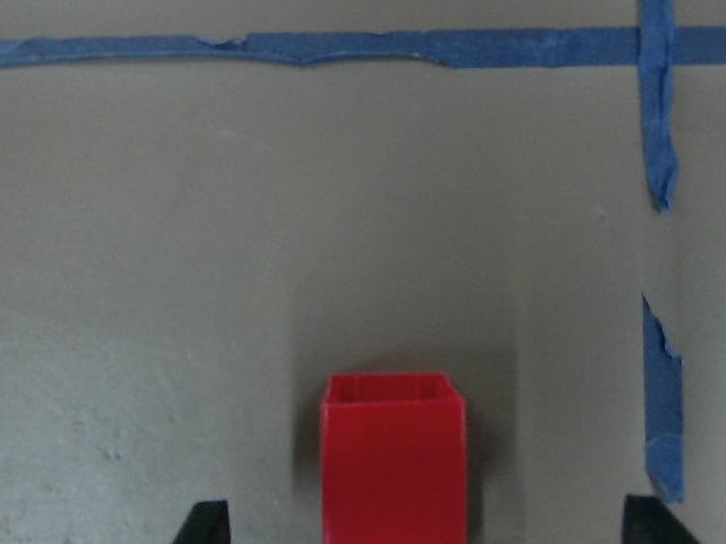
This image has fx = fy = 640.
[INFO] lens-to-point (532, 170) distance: 16.8 cm
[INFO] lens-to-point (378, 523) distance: 13.6 cm
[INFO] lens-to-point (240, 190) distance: 16.8 cm
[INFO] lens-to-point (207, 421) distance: 16.9 cm
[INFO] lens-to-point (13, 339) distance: 16.8 cm
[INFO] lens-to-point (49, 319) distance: 16.8 cm
